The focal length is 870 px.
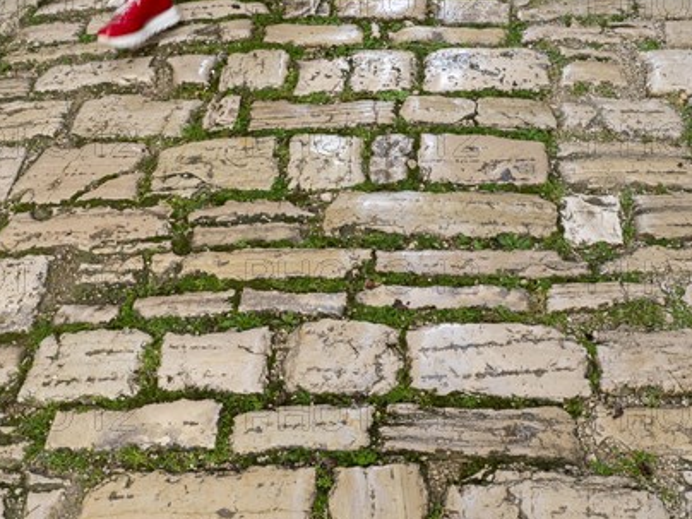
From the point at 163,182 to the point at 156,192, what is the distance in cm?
5

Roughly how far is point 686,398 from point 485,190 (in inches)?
33.6

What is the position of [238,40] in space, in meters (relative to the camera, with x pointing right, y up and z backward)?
(-0.39, 0.80, -3.20)

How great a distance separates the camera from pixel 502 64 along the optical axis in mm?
2986

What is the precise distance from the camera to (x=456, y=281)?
7.44 ft

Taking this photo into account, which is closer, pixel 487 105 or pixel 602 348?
pixel 602 348

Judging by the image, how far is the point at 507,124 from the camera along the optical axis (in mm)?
2734

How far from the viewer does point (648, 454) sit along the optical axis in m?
1.86

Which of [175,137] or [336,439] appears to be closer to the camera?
[336,439]

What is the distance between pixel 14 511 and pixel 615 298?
4.82ft

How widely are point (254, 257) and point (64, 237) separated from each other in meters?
0.55

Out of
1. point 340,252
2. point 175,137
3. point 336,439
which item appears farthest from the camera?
point 175,137

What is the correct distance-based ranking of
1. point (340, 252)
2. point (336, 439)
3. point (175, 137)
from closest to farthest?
point (336, 439), point (340, 252), point (175, 137)

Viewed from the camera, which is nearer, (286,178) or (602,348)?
(602,348)

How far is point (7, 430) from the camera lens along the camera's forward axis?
2.04 metres

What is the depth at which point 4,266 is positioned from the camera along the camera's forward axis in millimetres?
2428

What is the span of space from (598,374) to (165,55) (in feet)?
6.46

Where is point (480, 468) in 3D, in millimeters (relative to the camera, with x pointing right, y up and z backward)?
(290, -449, -1870)

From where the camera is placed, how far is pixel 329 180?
2589mm

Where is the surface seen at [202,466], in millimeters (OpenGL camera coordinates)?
(-308, -448, -1931)

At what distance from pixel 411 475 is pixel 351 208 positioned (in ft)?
2.89

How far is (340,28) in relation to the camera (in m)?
3.23

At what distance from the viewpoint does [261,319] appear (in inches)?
87.0
